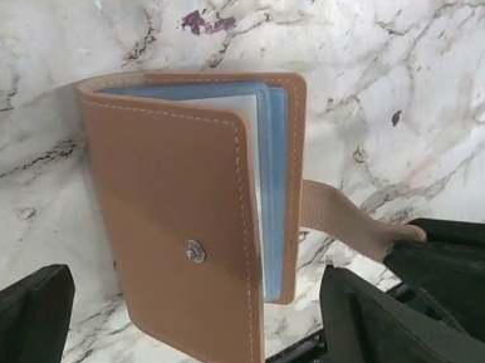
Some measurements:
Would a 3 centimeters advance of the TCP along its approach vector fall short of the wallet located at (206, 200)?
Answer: nope
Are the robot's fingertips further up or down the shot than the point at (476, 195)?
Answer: down
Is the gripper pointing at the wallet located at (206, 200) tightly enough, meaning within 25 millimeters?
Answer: yep
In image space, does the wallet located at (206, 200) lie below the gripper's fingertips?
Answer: nope
